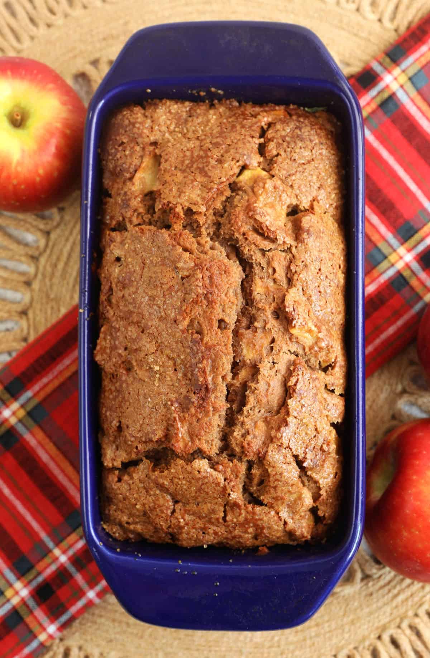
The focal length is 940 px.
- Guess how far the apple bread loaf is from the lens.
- 45.2 centimeters
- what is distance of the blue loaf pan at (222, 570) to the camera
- 45.3 centimeters
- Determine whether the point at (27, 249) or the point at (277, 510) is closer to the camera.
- the point at (277, 510)
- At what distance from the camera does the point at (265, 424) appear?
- 45.0 centimeters
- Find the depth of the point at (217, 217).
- 45.9 centimeters
